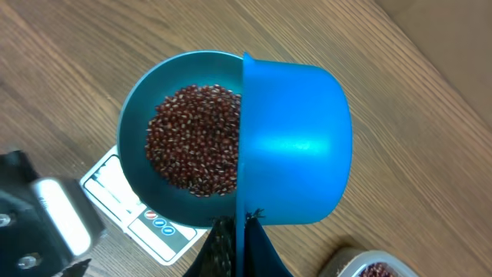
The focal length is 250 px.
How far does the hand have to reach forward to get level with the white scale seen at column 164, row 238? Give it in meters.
The white scale seen at column 164, row 238: 0.155 meters.

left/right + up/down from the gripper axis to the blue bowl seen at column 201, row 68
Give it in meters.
Shift 0.046 meters to the left and 0.029 meters up.

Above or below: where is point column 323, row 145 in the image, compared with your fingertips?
Point column 323, row 145 appears above the fingertips in the image.

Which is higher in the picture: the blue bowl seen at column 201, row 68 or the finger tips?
The blue bowl seen at column 201, row 68 is higher in the picture.

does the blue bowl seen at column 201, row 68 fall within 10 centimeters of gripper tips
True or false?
false

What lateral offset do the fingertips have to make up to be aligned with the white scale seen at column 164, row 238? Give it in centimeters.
Maybe 9.9 centimeters to the left.

